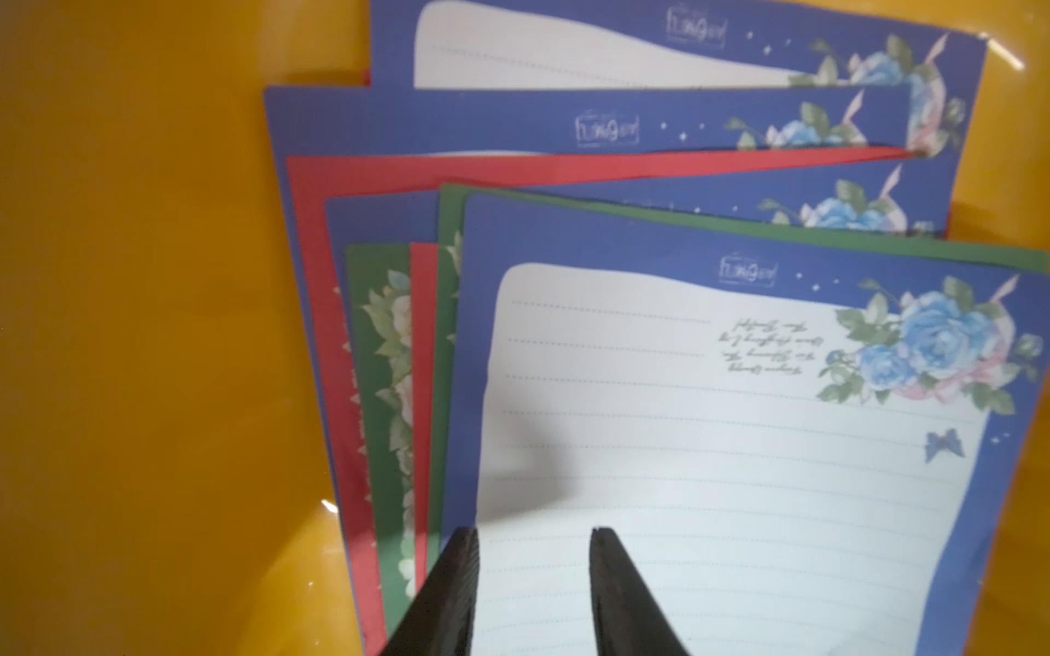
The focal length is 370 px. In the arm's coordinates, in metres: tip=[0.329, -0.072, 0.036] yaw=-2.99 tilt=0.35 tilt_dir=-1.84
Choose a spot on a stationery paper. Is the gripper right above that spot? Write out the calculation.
Stationery paper: pixel (767, 404)
Where the gripper would land: (522, 504)
Offset right in the image ≈ 0.073 m
Offset up in the image ≈ 0.028 m
Image right, in the arm's axes = (cos(yaw), sin(yaw)) = (cos(-2.99), sin(-2.99)) = (-0.989, -0.151)
Image up, in the arm's axes = (-sin(yaw), cos(yaw)) = (0.151, -0.989)
Move = offset right · image right + offset up · image up = 0.073 · (-0.989, -0.151) + 0.028 · (0.151, -0.989) = (-0.068, -0.039) m
New position = tip + move = (0.329, -0.072) + (-0.068, -0.039) = (0.261, -0.111) m
Length of the move = √((-0.068)² + (-0.039)²) = 0.078 m
Lined up (within 0.02 m)? 0.078 ≥ 0.02, so no
